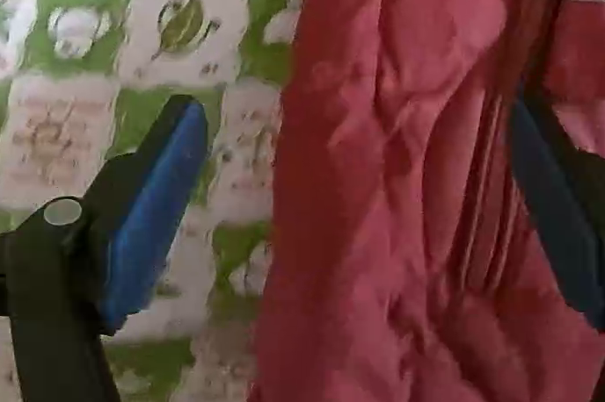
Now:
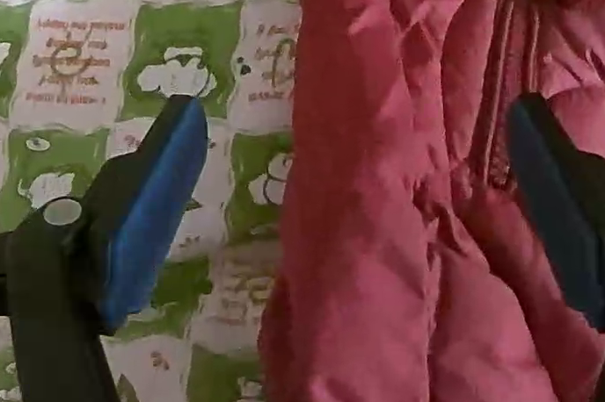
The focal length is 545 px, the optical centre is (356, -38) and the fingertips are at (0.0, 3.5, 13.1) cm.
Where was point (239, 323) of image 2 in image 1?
[220, 398]
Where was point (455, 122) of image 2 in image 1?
[434, 229]
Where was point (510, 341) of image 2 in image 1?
out of view
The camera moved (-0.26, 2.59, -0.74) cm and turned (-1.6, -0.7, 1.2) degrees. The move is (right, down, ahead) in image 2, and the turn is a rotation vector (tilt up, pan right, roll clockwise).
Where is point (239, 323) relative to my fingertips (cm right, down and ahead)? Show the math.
Match in image 1: (220, 398)
Lens distortion: too large to triangulate
Depth by eye ≈ 14.0 cm
Right of the camera ≈ -3.7 cm
Down from the camera ≈ 11.3 cm
Offset = (right, down, depth) - fingertips = (-3.7, 11.3, 14.0) - (0.0, 3.5, 13.1) = (-3.7, 7.8, 0.9) cm
Would the fingertips close on that exact spot? no
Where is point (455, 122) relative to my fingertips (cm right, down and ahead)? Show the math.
Match in image 1: (434, 229)
Lens distortion: too large to triangulate
Depth by eye ≈ 14.9 cm
Right of the camera ≈ 2.8 cm
Down from the camera ≈ 4.6 cm
Offset = (right, down, depth) - fingertips = (2.8, 4.6, 14.9) - (0.0, 3.5, 13.1) = (2.8, 1.1, 1.8) cm
Would the fingertips close on that exact spot? maybe
